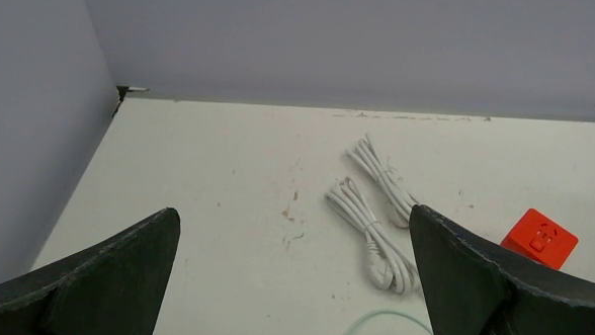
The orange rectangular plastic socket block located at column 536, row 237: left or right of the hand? I'm going with right.
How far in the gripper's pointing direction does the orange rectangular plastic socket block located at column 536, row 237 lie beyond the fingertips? Roughly 13.1 cm ahead of the tips.
